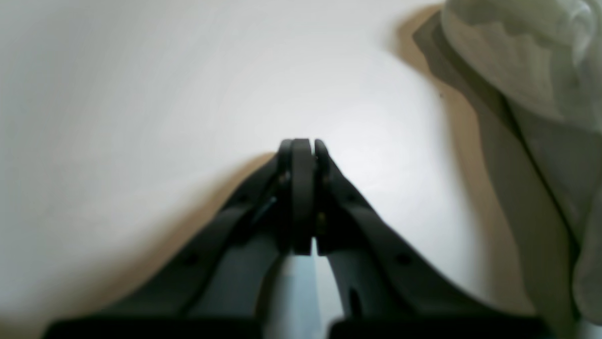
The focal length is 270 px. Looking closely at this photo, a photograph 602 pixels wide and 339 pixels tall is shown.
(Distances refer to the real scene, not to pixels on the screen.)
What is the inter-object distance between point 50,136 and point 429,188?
187mm

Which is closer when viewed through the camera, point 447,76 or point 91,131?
point 91,131

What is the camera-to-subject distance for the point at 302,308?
131 millimetres

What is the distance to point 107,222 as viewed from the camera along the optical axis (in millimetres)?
118

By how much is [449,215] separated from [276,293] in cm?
10.5

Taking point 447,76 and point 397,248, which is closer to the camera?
point 397,248

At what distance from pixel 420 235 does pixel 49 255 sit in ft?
0.57

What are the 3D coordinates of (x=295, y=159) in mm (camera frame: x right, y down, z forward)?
(-2, -4, 107)

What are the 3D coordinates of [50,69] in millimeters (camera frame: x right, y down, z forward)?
(-113, -45, 121)

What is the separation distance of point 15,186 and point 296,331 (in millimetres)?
137

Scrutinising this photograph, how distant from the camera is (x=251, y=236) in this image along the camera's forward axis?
3.17 inches

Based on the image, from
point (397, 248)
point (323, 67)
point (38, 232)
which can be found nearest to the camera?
point (397, 248)

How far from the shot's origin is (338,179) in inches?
3.79

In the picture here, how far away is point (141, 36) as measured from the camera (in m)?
0.13

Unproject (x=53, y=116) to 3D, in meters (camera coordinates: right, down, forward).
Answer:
(-0.108, -0.023, 0.118)

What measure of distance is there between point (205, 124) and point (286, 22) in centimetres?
7.4

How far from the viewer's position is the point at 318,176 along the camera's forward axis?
0.10 meters

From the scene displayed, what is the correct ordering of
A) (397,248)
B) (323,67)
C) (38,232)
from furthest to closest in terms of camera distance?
(323,67)
(38,232)
(397,248)

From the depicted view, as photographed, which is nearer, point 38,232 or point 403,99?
point 38,232

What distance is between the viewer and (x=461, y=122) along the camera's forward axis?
0.550 ft

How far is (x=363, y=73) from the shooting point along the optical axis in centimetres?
15.9

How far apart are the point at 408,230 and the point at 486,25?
12.7 centimetres

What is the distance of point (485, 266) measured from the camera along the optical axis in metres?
0.15
